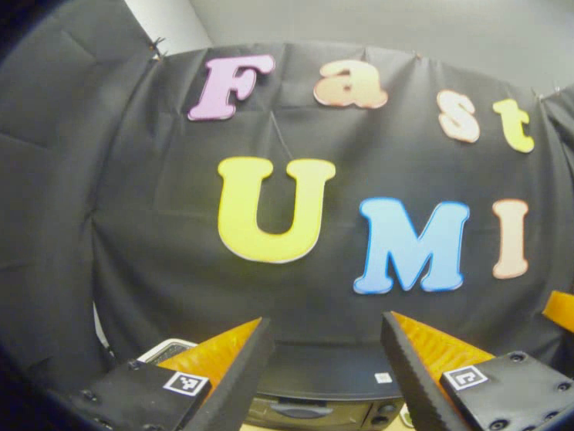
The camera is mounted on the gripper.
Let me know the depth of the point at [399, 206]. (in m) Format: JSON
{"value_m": 0.673}

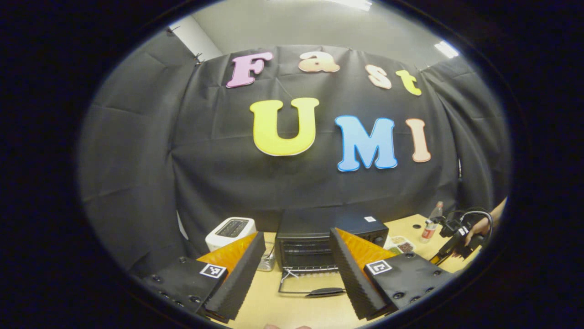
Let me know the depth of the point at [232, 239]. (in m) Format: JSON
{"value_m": 0.381}

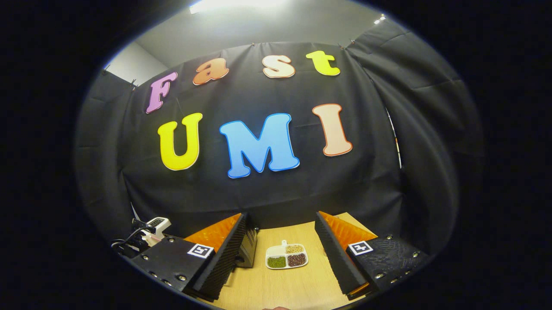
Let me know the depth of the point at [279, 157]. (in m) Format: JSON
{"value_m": 0.614}

